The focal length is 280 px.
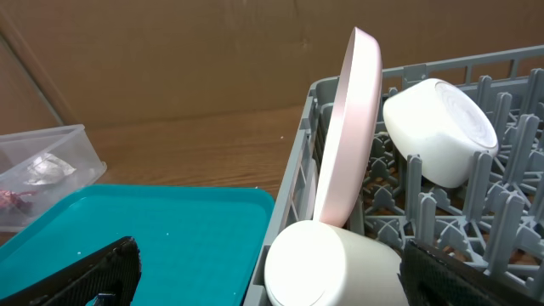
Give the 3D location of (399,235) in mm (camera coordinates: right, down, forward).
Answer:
(129, 82, 271)

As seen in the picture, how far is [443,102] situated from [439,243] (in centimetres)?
13.2

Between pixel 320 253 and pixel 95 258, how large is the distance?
0.116 m

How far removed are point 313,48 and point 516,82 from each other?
13.16 inches

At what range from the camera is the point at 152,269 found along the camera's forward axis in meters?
0.326

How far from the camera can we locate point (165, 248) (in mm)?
350

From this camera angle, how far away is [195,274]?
30.5 centimetres

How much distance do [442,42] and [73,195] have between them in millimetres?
728

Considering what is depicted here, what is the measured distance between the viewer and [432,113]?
10.08 inches

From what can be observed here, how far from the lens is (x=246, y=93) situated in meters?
0.662

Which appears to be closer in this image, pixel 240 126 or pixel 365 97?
pixel 365 97

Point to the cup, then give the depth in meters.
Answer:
(327,263), 0.151 meters

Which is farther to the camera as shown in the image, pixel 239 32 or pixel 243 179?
pixel 239 32

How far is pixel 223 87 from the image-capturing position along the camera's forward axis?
0.670m

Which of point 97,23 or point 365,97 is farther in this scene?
point 97,23

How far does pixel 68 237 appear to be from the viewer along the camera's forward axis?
0.415 m

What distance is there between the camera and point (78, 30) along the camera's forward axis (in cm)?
68.9

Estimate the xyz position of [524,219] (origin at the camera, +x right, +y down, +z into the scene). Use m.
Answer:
(0.234, 0.062, 0.250)
